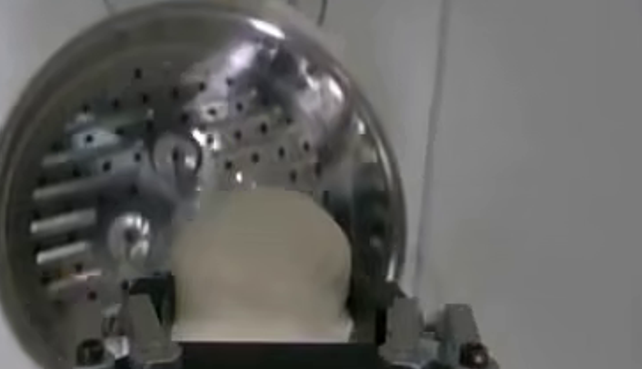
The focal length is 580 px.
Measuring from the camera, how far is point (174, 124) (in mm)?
457

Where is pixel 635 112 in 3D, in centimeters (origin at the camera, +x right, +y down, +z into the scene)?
(24.4, -5.8, 49.0)

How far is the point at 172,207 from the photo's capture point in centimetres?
44.7

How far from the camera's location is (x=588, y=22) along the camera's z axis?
0.558 meters

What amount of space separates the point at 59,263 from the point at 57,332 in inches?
1.97

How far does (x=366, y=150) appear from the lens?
0.473 meters

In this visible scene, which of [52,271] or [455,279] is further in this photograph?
[455,279]

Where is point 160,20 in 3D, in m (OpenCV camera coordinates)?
(-0.117, -0.120, 0.405)

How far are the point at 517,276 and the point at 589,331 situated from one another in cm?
9.1

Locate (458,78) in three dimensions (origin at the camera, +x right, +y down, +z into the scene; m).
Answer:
(0.164, -0.129, 0.726)

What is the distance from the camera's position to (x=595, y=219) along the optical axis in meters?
0.500

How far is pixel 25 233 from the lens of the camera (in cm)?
38.9

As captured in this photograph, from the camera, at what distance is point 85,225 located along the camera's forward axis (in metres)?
0.415

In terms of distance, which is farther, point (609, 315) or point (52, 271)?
point (609, 315)

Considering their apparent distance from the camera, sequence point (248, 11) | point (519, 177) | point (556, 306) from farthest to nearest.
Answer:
point (519, 177)
point (556, 306)
point (248, 11)

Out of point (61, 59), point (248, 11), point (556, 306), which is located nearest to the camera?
point (61, 59)

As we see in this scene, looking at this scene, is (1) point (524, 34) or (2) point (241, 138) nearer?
(2) point (241, 138)

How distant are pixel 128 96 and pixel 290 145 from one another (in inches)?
5.55

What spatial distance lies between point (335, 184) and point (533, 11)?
310mm

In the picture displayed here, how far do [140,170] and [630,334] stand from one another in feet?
1.232

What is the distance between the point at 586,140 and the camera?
0.526 metres

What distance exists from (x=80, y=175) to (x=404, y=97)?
1.440 ft

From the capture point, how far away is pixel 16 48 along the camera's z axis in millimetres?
545
